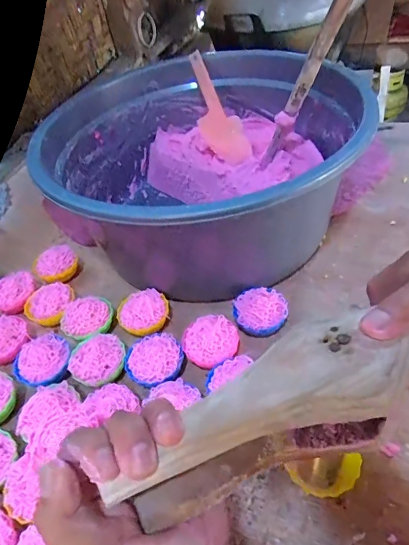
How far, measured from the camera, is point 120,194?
637mm

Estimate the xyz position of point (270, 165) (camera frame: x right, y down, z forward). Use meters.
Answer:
(0.087, -0.141, 0.513)

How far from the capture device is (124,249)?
0.480 meters

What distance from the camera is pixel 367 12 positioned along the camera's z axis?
1692 mm

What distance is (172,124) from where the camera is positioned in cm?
64.8

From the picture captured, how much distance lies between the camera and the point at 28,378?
1.356 feet

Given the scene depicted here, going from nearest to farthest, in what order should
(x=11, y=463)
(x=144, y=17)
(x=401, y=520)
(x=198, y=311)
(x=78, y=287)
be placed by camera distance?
(x=401, y=520), (x=11, y=463), (x=198, y=311), (x=78, y=287), (x=144, y=17)

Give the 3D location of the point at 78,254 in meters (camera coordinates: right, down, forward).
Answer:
(-0.186, -0.027, 0.576)

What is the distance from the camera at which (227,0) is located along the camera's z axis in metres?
0.916

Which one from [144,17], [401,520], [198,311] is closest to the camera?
[401,520]

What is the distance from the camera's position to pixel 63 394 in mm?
388

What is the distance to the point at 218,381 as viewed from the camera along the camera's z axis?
0.382 m

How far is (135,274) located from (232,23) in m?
0.783

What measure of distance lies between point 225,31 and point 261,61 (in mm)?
512

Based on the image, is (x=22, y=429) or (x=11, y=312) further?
(x=11, y=312)

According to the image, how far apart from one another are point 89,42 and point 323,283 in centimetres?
93.0

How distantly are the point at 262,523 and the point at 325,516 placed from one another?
0.168ft

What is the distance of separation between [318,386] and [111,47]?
116.5 centimetres

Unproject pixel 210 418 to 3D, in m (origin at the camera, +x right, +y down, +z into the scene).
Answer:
(0.003, 0.074, 0.198)

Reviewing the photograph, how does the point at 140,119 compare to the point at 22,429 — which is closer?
the point at 22,429

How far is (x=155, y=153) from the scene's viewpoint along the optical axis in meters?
0.639

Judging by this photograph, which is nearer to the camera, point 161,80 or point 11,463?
point 11,463

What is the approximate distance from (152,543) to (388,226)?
47.9 centimetres
